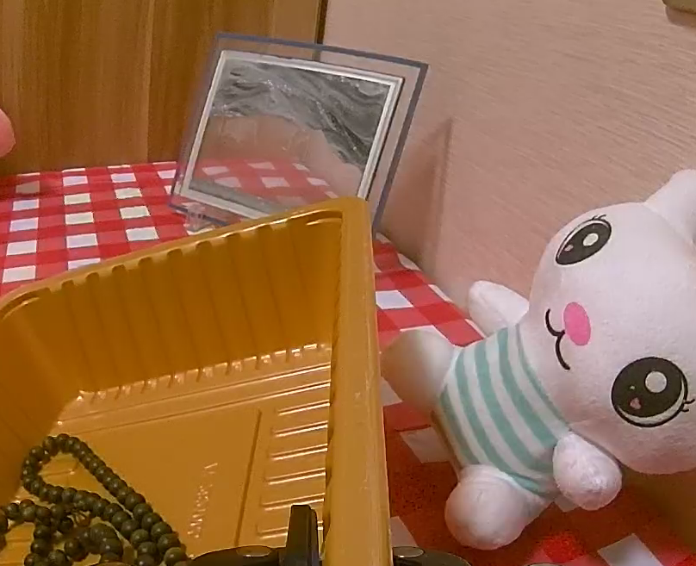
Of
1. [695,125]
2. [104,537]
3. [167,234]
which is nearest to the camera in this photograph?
[104,537]

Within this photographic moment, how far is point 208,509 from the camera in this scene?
20.9 centimetres

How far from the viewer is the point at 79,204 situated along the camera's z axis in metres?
0.61

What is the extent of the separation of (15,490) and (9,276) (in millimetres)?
275

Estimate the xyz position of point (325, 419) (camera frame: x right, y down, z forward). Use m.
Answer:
(-0.009, 0.051, 0.238)

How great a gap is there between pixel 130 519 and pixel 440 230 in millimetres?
386

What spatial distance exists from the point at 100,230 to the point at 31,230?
0.225 feet

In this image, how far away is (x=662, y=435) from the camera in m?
0.22

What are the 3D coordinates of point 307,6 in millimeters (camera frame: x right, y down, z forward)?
(-46, -341, 734)

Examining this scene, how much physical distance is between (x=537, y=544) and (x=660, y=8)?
0.944ft

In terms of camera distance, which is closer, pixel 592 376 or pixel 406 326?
pixel 592 376

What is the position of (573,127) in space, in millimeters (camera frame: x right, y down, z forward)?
(140, -100, 378)

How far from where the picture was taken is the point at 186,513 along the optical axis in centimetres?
20.9

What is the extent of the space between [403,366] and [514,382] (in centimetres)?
6.0

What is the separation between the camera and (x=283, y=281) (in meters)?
0.28

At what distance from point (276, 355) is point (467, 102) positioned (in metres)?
0.29

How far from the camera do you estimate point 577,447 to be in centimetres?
24.3

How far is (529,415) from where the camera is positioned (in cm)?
25.7

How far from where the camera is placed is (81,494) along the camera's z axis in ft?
0.72

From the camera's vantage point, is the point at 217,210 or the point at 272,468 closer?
the point at 272,468

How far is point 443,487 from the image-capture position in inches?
12.28

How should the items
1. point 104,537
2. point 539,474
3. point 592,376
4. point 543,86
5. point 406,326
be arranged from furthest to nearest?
point 406,326, point 543,86, point 539,474, point 592,376, point 104,537

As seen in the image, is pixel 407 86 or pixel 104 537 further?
pixel 407 86
